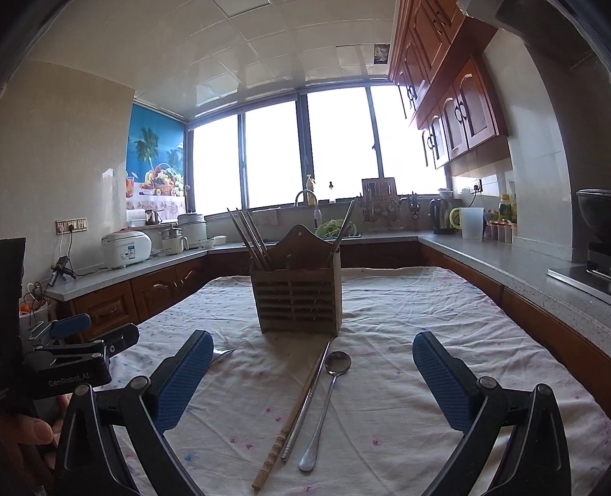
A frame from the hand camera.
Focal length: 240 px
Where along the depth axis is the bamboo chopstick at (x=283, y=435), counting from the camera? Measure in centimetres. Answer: approximately 17.4 cm
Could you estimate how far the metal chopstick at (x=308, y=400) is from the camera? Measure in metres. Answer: approximately 0.225 m
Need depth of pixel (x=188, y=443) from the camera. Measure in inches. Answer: approximately 6.1 in
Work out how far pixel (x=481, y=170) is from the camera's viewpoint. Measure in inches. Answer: approximately 49.8 in
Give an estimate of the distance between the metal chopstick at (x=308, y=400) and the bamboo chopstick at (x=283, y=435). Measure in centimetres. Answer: approximately 5.7 cm
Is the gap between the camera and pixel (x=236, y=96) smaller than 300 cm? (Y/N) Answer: Y
